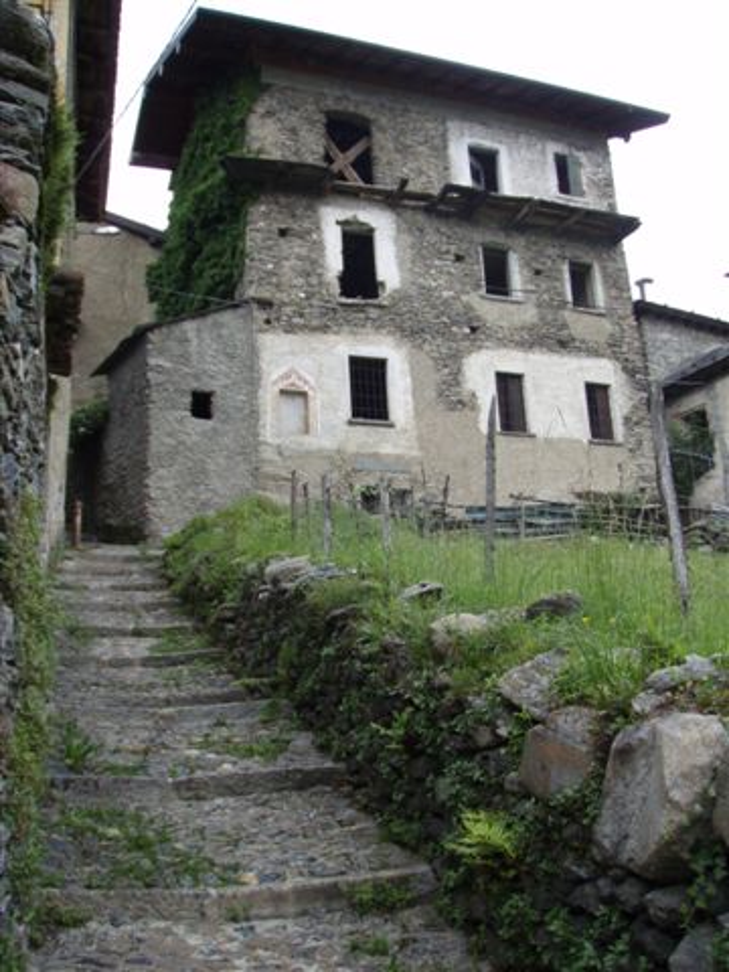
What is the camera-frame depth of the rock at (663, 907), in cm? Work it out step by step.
Edges: (644, 908), (688, 908)
Physical span parallel to the image plane ≈ 14.5 cm
Apparent span = 688 − 644 = 44 px
Focal length ≈ 960 px
Distance from the camera = focal length × physical span ÷ apparent span = 960 × 14.5 ÷ 44 = 316.4 cm
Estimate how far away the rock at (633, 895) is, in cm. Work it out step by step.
Edges: (638, 879), (621, 910)
Physical span parallel to the image plane ≈ 11.9 cm
Apparent span = √((638 − 621)² + (910 − 879)²) = 35 px
Distance from the camera = focal length × physical span ÷ apparent span = 960 × 11.9 ÷ 35 = 326.4 cm
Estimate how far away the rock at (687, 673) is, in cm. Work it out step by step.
Edges: (645, 683), (717, 665)
Physical span parallel to the image plane ≈ 28.2 cm
Apparent span = √((717 − 645)² + (683 − 665)²) = 74 px
Distance from the camera = focal length × physical span ÷ apparent span = 960 × 28.2 ÷ 74 = 365.8 cm
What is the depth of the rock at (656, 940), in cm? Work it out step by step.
Edges: (630, 928), (671, 953)
Physical span parallel to the image plane ≈ 16.0 cm
Apparent span = √((671 − 630)² + (953 − 928)²) = 48 px
Distance from the camera = focal length × physical span ÷ apparent span = 960 × 16.0 ÷ 48 = 320.0 cm
